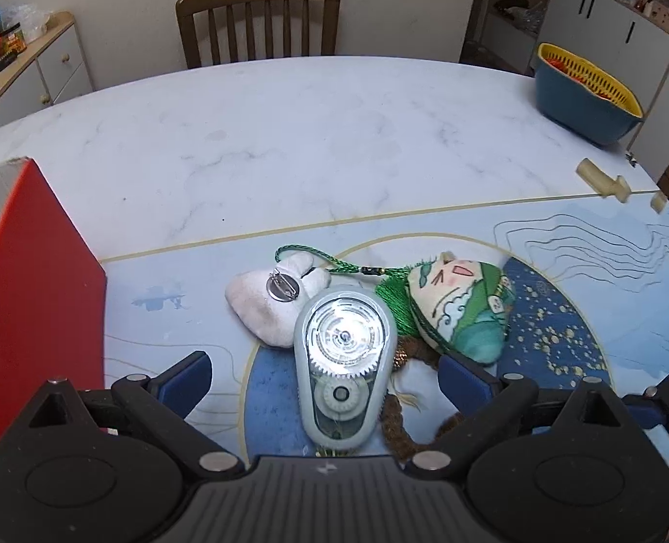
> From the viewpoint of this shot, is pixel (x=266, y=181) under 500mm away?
Yes
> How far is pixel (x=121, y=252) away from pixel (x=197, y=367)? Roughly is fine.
Best guess: 158mm.
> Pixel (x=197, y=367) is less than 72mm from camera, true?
No
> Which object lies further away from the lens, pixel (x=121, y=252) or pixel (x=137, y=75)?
It's pixel (x=137, y=75).
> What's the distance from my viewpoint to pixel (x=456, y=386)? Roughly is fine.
Roughly 120mm.
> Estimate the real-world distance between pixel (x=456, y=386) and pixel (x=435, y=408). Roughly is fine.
About 76mm, straight-line.
